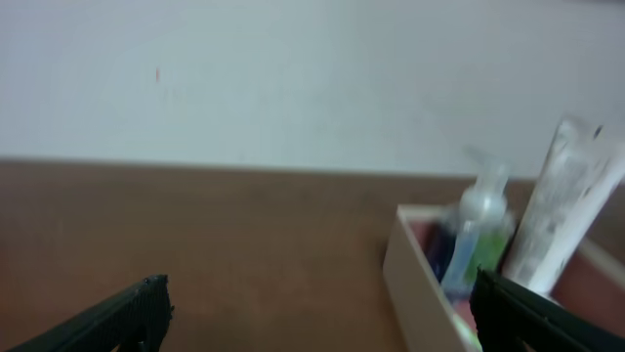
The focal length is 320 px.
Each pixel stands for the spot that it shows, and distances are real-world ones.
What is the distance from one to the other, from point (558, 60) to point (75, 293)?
0.821m

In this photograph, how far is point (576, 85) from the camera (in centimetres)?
61.4

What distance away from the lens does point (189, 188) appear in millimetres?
528

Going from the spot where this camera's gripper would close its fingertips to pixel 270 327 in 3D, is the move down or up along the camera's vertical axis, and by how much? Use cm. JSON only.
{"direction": "down", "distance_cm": 11.1}

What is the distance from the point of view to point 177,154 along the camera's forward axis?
0.599 m

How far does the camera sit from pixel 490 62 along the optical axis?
0.576 m

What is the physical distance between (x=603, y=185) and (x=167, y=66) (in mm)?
594

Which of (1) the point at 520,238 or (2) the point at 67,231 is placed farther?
(2) the point at 67,231

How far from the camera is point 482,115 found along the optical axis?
62.2 cm

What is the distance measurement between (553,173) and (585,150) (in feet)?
0.108

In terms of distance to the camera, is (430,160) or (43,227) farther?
(430,160)

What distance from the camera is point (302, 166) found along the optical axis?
0.635 meters

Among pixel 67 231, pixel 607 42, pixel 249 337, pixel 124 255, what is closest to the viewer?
pixel 249 337

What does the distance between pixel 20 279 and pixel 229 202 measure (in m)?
0.251

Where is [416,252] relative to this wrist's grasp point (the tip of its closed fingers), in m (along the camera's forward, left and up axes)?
(0.192, -0.093, -0.035)

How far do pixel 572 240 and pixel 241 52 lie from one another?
0.512 meters

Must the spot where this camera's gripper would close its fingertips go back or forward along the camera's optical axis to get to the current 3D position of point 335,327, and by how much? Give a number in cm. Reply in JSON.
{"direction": "forward", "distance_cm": 21.6}

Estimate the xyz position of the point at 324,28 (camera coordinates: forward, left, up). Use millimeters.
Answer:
(525, -16, 246)

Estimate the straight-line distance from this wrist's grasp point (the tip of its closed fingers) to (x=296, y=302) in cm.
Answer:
25.9

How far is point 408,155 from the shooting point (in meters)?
0.646

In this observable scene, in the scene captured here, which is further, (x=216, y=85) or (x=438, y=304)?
(x=216, y=85)

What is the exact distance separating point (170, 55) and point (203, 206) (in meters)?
0.259

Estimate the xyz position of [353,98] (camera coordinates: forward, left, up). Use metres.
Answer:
(0.582, -0.069, 0.144)

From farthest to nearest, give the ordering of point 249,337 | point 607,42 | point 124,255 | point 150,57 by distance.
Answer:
point 607,42, point 150,57, point 124,255, point 249,337

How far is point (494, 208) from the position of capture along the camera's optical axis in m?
0.305

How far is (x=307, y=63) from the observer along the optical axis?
1.795ft

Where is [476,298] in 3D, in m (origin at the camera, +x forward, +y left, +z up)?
(0.085, -0.043, -0.033)
